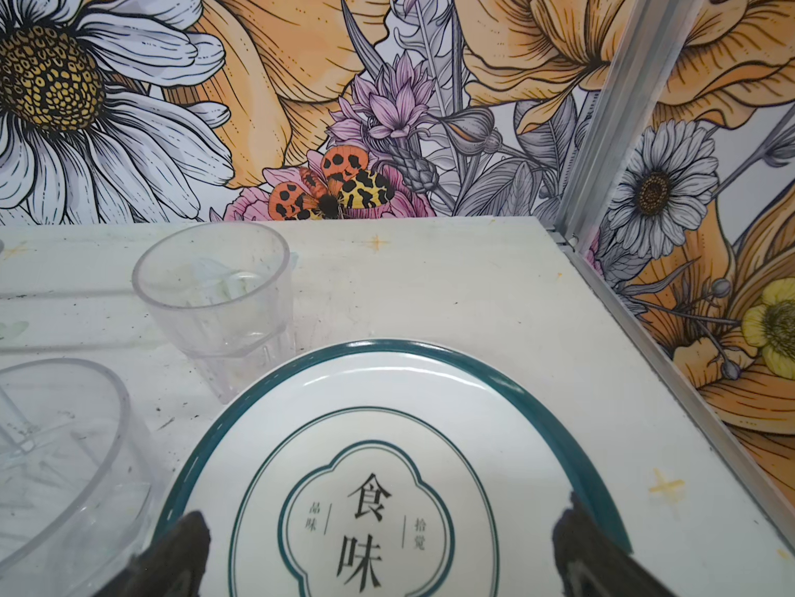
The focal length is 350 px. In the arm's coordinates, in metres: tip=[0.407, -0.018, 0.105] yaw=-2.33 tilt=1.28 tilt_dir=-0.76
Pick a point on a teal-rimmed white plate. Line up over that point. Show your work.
Teal-rimmed white plate: at (382, 478)
Where the gripper would land: (375, 595)
Gap right in the image ≈ 0.003 m
Gap up in the image ≈ 0.044 m
Image right, in the arm's axes = (cos(yaw), sin(yaw)) = (cos(-2.33), sin(-2.33)) = (-0.688, -0.725)
Image up, in the arm's axes = (-sin(yaw), cos(yaw)) = (0.725, -0.688)
Move = gap right · image right + gap up · image up = 0.003 · (-0.688, -0.725) + 0.044 · (0.725, -0.688) = (0.030, -0.032) m
New position = tip + move = (0.407, -0.018) + (0.030, -0.032) = (0.437, -0.050) m
Distance to move = √(0.030² + (-0.032)²) = 0.044 m
Lined up before moving (within 0.02 m)? 0.044 ≥ 0.02, so no
